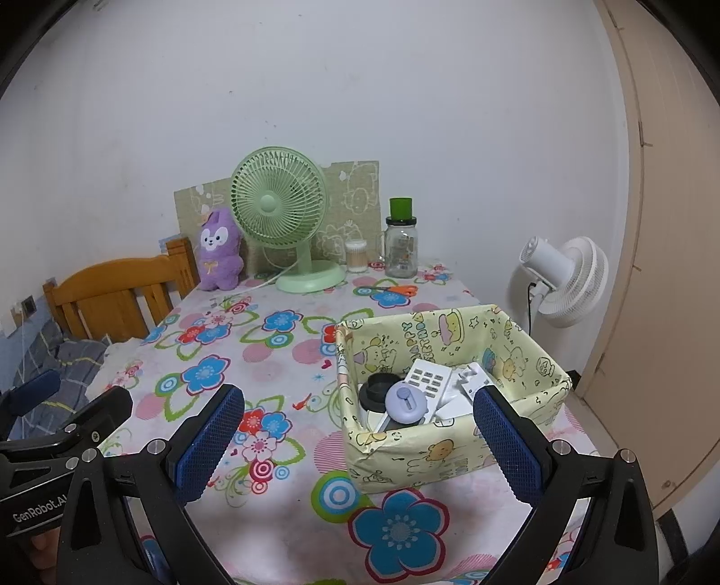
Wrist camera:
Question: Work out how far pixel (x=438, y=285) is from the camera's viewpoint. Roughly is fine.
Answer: approximately 60 cm

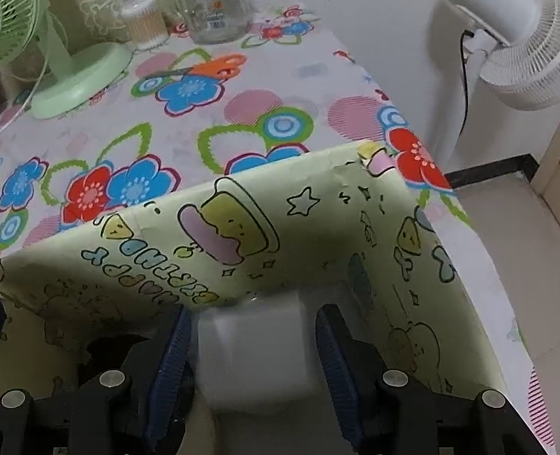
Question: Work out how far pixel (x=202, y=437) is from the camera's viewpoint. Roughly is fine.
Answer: approximately 14 cm

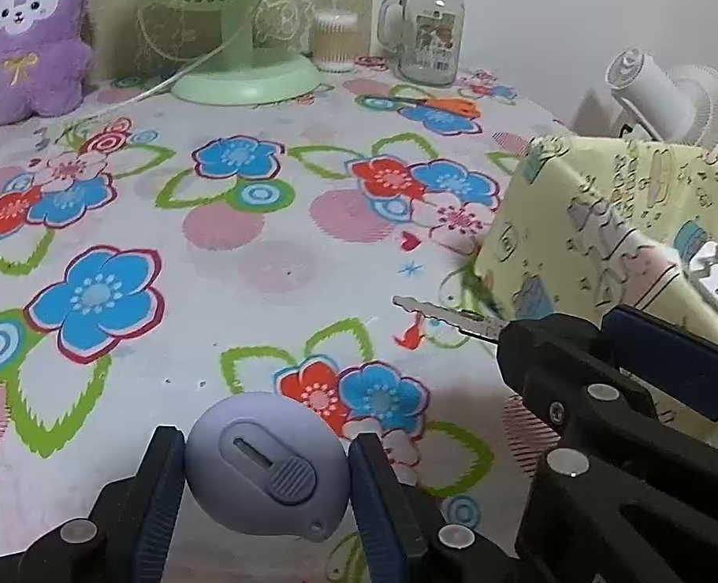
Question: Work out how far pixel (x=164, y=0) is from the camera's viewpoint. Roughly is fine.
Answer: approximately 37 cm

